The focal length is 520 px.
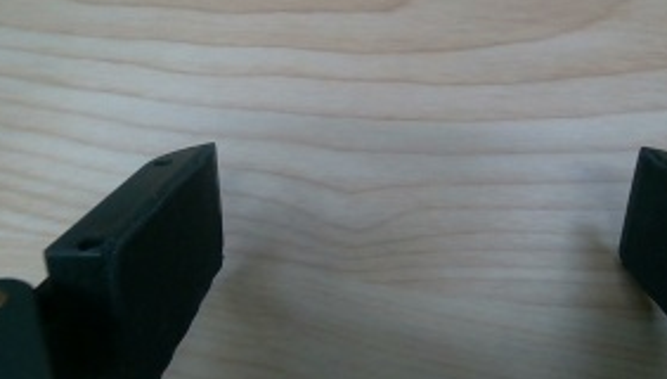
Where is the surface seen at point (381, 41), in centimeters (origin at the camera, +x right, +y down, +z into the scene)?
(1.3, -3.8, 13.0)

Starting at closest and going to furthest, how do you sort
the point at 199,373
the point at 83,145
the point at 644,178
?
1. the point at 644,178
2. the point at 199,373
3. the point at 83,145

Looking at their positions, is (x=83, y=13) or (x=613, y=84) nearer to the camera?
(x=613, y=84)

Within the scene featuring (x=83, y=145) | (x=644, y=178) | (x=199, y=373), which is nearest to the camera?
(x=644, y=178)

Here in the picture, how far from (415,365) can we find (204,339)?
0.04 m

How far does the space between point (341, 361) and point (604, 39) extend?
100mm

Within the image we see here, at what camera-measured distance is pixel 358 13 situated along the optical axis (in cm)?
13.5

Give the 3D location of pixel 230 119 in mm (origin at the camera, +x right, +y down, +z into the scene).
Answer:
(-24, -17, 125)

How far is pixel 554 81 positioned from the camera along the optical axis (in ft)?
0.39

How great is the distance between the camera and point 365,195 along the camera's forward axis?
0.11m

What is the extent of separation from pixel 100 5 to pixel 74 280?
0.360ft

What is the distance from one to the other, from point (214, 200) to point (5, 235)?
0.06 meters

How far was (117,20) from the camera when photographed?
0.14 metres

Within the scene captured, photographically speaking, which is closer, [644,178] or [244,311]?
[644,178]

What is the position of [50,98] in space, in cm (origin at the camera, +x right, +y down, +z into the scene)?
(-7.1, -2.3, 13.4)

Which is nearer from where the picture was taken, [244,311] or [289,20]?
[244,311]

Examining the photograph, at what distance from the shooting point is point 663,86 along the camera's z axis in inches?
4.55

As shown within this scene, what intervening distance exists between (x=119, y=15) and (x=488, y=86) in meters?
0.10

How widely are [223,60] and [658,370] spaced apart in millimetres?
117

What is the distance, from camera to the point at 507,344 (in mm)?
96

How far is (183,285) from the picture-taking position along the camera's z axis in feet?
0.26

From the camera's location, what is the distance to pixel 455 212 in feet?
0.35

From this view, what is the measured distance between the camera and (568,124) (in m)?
0.11
